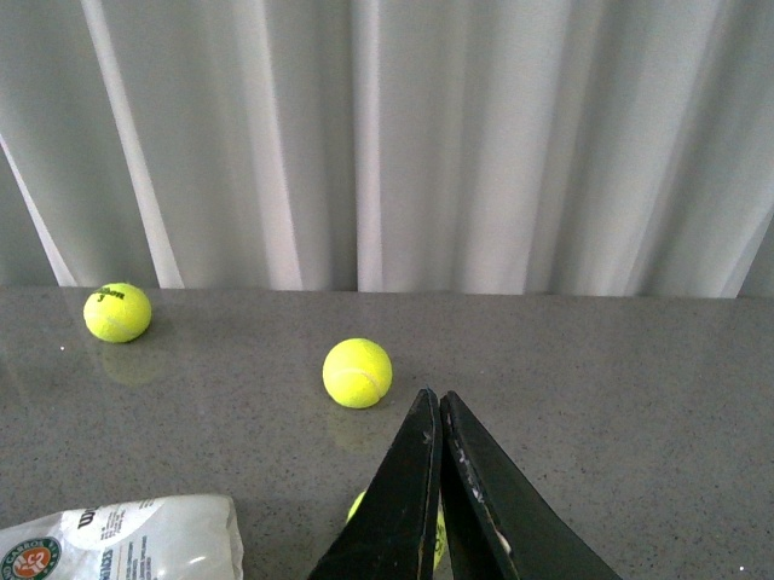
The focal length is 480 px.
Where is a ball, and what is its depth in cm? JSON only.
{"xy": [358, 367], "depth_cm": 44.8}
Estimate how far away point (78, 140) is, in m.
0.589
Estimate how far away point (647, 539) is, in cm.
36.4
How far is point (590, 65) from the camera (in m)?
0.551
